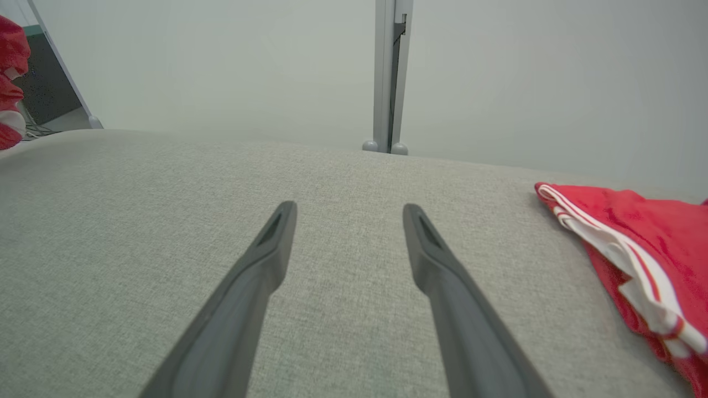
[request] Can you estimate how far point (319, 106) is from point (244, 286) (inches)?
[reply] Around 24.2 inches.
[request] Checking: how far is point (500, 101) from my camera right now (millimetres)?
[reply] Point (500, 101) sits about 521 millimetres away.
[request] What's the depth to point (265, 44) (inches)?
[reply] Point (265, 44) sits about 23.0 inches away.
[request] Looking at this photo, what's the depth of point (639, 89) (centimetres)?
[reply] Point (639, 89) sits about 44.0 centimetres away.
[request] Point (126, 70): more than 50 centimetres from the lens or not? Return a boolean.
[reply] True
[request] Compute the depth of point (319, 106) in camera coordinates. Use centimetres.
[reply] Approximately 63.6 centimetres.
